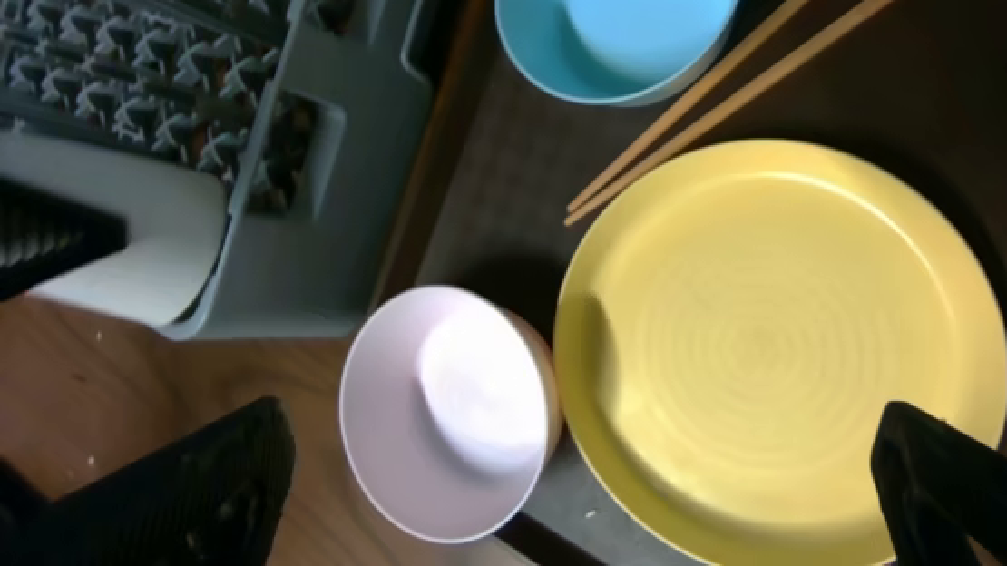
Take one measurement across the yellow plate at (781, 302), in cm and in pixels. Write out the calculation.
Physical span ≈ 18.6 cm
Edge pixels: (556, 353), (1006, 353)
Apparent span = 1006 - 556 = 450 px
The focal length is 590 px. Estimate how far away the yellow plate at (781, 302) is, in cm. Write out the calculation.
Depth = focal length · physical span / apparent span = 590 · 18.6 / 450 = 24.4 cm
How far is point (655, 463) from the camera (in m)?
0.281
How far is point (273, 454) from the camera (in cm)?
9.1
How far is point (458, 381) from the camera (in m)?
0.327
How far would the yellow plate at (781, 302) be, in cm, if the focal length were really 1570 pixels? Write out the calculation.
Depth = focal length · physical span / apparent span = 1570 · 18.6 / 450 = 64.9 cm
